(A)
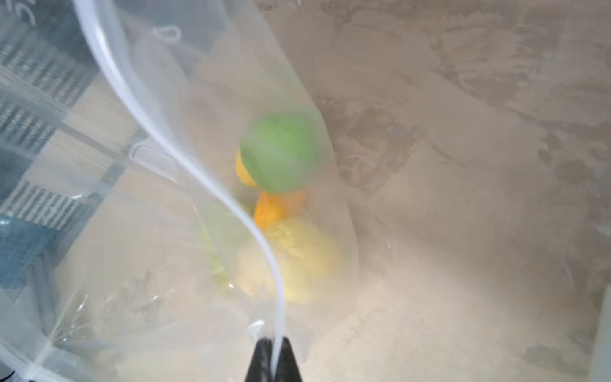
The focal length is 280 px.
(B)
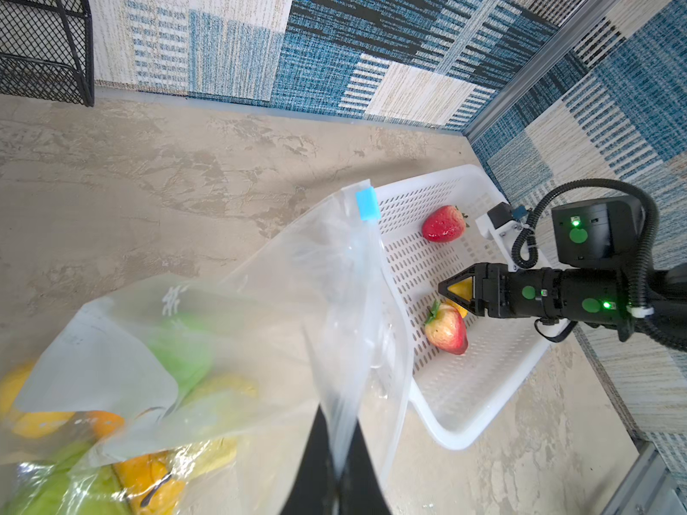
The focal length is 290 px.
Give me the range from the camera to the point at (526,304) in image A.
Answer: 8.4 inches
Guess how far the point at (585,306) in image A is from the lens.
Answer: 8.0 inches
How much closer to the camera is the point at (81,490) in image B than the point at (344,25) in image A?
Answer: 7.4 inches
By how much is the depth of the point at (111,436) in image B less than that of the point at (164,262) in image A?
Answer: 6.2 inches
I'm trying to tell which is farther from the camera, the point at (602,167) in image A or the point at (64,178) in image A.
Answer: the point at (64,178) in image A
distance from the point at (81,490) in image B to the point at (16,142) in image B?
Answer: 13.3 inches
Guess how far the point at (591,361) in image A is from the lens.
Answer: 7.6 inches
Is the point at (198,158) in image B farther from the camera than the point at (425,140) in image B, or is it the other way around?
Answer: the point at (425,140) in image B
